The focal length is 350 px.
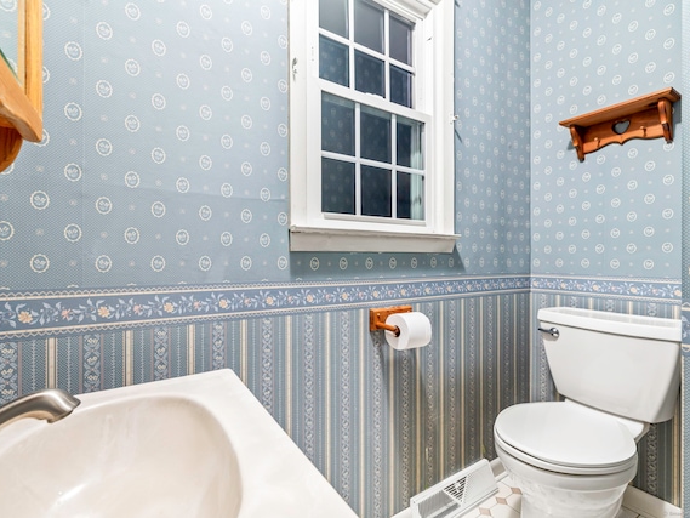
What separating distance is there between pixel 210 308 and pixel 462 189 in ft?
3.76

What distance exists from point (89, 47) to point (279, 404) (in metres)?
1.04

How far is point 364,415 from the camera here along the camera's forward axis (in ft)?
4.04

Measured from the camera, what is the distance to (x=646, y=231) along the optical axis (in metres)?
1.46

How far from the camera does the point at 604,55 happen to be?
157 cm

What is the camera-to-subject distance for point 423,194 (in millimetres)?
1455

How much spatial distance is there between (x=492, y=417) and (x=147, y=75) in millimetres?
1900

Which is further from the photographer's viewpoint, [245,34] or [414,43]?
[414,43]

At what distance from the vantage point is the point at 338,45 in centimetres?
124

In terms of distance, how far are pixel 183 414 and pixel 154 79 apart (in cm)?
80

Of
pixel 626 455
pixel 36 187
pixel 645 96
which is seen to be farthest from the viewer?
pixel 645 96

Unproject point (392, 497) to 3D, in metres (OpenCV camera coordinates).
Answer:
(0.18, 0.90, 1.30)

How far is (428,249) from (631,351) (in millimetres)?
810

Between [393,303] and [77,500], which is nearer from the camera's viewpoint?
[77,500]

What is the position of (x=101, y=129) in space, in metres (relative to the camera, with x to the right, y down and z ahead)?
(-0.57, -0.30, 0.80)

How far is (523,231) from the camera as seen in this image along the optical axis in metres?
1.79

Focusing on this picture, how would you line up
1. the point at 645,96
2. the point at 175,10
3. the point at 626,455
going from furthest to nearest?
1. the point at 645,96
2. the point at 626,455
3. the point at 175,10

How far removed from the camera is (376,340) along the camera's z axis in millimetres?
1265

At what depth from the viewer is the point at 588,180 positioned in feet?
5.35

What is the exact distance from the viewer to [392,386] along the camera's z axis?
4.27 feet

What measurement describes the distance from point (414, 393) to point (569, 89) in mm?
1597

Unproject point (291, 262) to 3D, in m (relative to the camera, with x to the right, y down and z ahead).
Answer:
(-0.17, 0.01, 1.08)
